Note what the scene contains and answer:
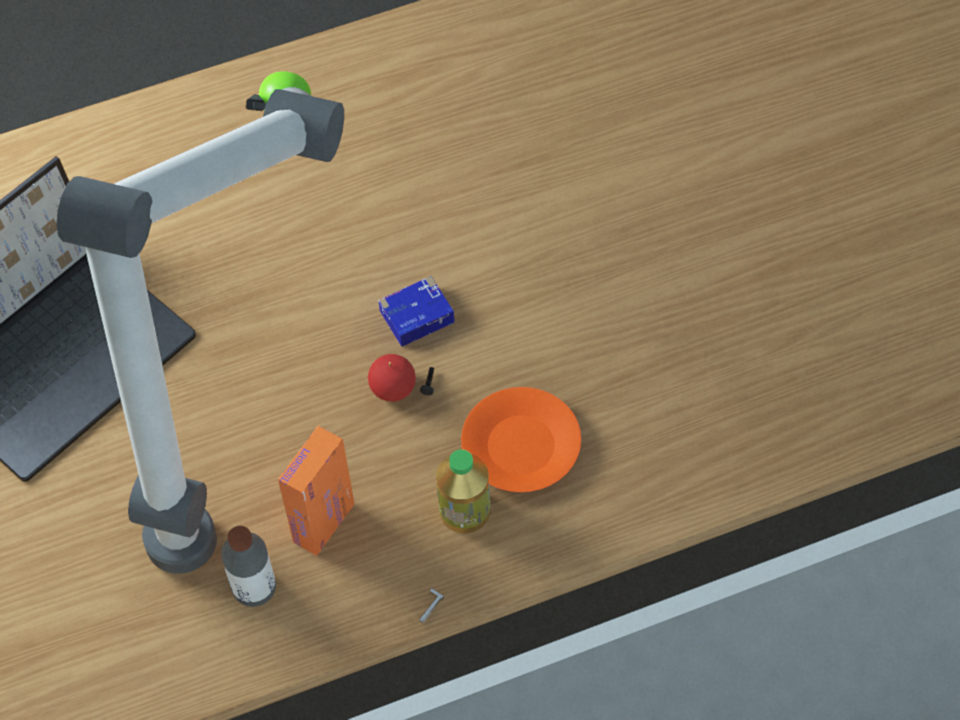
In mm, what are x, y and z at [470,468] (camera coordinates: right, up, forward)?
(-12, -138, 2607)

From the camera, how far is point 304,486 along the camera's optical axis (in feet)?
8.363

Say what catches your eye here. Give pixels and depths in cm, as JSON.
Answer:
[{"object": "plate", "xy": [522, 438], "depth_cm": 277.6}, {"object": "bottle", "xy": [248, 567], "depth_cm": 257.2}]

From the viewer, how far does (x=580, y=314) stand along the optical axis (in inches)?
113.41

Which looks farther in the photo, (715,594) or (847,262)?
(847,262)

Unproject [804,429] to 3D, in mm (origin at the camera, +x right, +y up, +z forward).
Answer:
(439, -94, 2775)

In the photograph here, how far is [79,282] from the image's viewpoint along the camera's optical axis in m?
2.918

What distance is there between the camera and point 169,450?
98.08 inches

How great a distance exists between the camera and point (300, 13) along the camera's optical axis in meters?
3.989

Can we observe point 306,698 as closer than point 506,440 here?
No

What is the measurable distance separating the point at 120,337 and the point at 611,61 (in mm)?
1101

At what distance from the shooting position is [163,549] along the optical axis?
267.1cm

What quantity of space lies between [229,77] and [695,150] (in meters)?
0.715

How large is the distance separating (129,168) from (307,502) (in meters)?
0.719

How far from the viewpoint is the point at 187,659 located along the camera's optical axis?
262.8 cm

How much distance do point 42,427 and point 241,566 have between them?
0.410 metres

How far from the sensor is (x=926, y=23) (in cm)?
313.4
